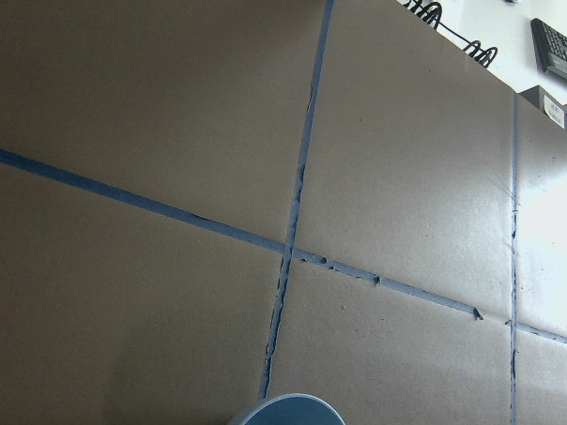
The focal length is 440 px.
Tell which is farther away: the spot at pixel [21, 337] or the spot at pixel [521, 268].
=> The spot at pixel [521, 268]
What's the camera depth reading for the spot at pixel [362, 175]?
=> 502 mm
Roughly how far is the spot at pixel [362, 175] from the spot at pixel [4, 15] in the actual scene?
=> 365 mm
Tell me how far into the scene the spot at pixel [367, 281] sits, measured from the camera.
=> 475 mm
